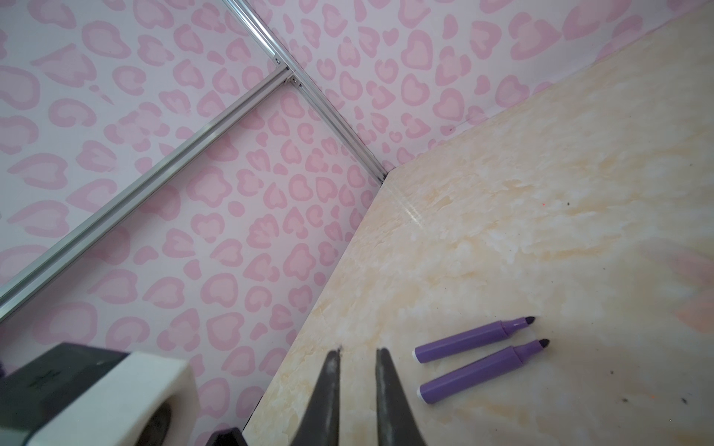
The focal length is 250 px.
- distance from camera to pixel (476, 19) (centimetres): 45.3
- estimated depth of pixel (526, 177) (centimetres): 33.7
- far object pixel (216, 101) vs pixel (488, 172): pixel (216, 101)
- depth reading for pixel (443, 301) (centimetres): 30.5
